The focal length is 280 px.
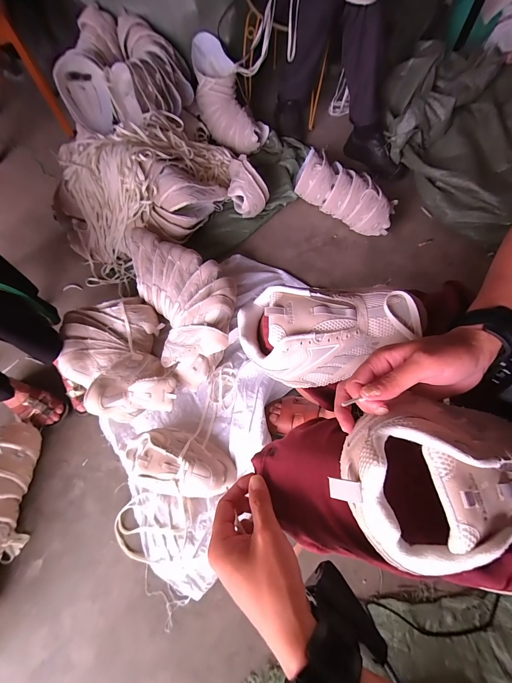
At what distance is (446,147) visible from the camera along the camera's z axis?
1.07 meters

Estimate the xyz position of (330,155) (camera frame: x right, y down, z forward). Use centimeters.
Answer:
(30.2, -75.0, 114.9)

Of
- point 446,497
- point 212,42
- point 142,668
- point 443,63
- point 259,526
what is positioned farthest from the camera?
point 212,42

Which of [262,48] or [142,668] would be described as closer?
[142,668]

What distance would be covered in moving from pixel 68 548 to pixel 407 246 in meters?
1.33

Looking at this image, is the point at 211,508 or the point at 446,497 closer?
the point at 446,497

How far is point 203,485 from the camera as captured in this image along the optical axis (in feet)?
2.22

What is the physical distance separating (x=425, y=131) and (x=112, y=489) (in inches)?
59.39

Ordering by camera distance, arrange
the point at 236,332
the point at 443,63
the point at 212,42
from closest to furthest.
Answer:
the point at 236,332 → the point at 443,63 → the point at 212,42

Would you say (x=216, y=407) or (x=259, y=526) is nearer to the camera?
(x=259, y=526)

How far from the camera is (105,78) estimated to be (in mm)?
956

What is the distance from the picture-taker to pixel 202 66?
122.2cm

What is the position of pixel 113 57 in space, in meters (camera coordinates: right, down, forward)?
(-0.523, -1.045, 1.048)

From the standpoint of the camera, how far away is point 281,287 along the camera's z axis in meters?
0.37

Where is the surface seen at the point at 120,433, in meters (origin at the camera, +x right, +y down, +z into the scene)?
(-0.368, 0.250, 0.776)

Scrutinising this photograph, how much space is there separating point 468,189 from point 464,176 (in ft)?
0.13

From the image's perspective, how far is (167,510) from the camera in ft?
2.28

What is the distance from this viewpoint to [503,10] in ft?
3.44

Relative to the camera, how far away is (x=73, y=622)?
2.040 ft

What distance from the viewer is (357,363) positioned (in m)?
0.37

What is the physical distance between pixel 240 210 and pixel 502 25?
1.23m

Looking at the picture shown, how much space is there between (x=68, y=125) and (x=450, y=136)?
1.58 m

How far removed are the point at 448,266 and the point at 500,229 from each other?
16.2 centimetres
